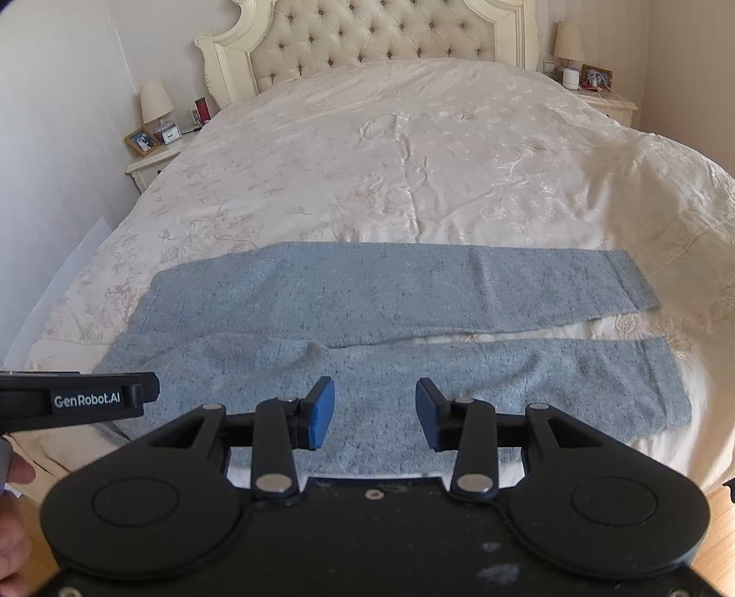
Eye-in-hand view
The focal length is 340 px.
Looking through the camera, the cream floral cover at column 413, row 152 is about 79 cm away.
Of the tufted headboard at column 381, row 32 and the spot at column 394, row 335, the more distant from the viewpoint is the tufted headboard at column 381, row 32.
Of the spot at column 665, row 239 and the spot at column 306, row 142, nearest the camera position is the spot at column 665, row 239.
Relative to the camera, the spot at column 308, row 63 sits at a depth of 147 cm.
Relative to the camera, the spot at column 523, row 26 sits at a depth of 129 cm.
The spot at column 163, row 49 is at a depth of 128 cm.
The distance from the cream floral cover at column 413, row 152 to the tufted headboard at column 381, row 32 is 117 cm.
